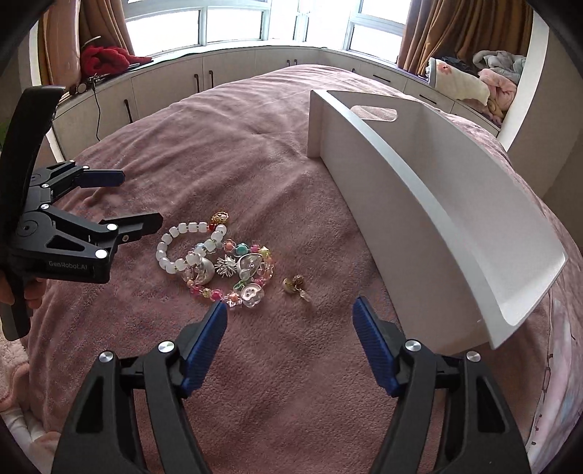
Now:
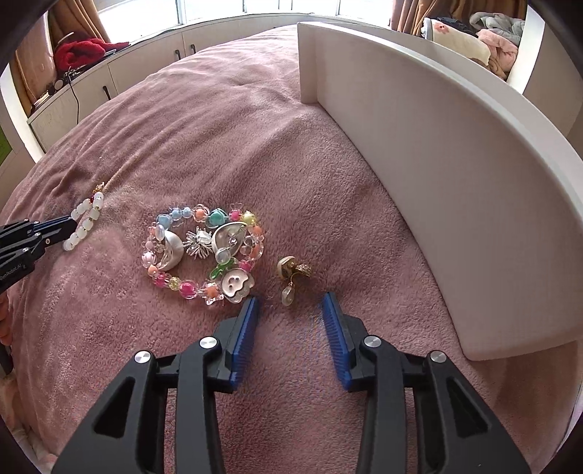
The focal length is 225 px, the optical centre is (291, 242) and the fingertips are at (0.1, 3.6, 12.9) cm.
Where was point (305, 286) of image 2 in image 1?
[301, 299]
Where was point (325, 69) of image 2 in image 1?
[328, 135]
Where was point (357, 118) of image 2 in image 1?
[348, 181]
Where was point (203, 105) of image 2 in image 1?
[228, 151]
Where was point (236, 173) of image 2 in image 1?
[255, 218]
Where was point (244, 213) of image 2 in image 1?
[261, 248]
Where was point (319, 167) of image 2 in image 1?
[316, 218]
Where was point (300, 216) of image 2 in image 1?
[300, 252]
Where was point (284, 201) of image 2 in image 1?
[289, 241]
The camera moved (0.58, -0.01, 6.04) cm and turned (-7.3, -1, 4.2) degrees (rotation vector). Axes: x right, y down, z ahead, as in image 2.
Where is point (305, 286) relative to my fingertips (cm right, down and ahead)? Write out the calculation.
Same point in image 1: (301, 299)
Lens distortion: too large to triangulate
Estimated depth: about 11.6 cm
Right of the camera = (x - centre x) * depth / focal length = (305 - 291) * 11.6 / 225 = 0.7 cm
Down from the camera = (y - centre y) * depth / focal length = (286 - 242) * 11.6 / 225 = 2.3 cm
Offset = (right, down, depth) - fingertips = (0.7, 2.3, 11.6) - (0.1, 3.6, 12.9) = (0.6, -1.3, -1.3) cm
If I closed now, would that point be between the fingertips? maybe
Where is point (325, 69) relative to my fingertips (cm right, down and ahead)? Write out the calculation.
Same point in image 1: (328, 135)
Lens distortion: too large to triangulate
Estimated depth: about 15.8 cm
Right of the camera: about 3.1 cm
Down from the camera: about -15.8 cm
Offset = (right, down, depth) - fingertips = (3.1, -15.8, 15.8) - (0.1, 3.6, 12.9) = (3.0, -19.4, 2.9) cm
If I closed now, would that point be between the fingertips? no
